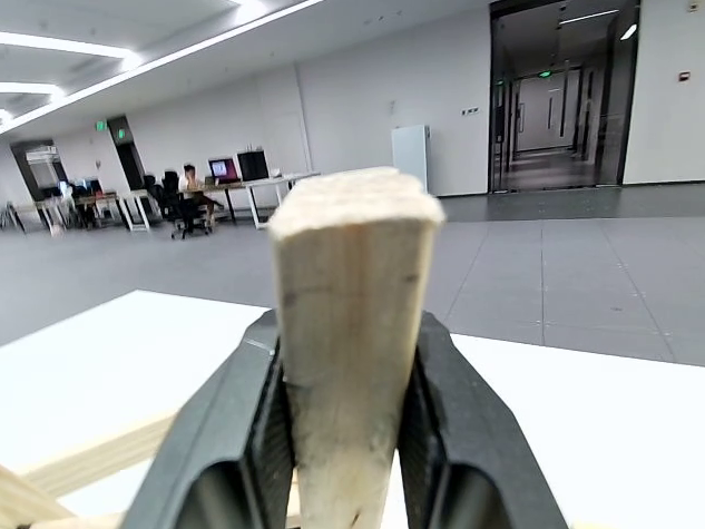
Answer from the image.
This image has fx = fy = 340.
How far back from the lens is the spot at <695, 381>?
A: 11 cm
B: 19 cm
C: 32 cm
C
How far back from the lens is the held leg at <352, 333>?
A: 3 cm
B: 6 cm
B
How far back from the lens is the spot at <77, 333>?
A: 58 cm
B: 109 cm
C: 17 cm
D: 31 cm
A
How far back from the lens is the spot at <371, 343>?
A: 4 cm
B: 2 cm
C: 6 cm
C
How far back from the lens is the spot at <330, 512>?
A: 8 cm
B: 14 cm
A
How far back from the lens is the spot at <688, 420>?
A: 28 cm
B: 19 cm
A
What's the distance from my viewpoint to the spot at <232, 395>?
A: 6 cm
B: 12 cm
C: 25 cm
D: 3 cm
A
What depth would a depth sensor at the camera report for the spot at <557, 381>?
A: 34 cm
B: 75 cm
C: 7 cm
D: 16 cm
A
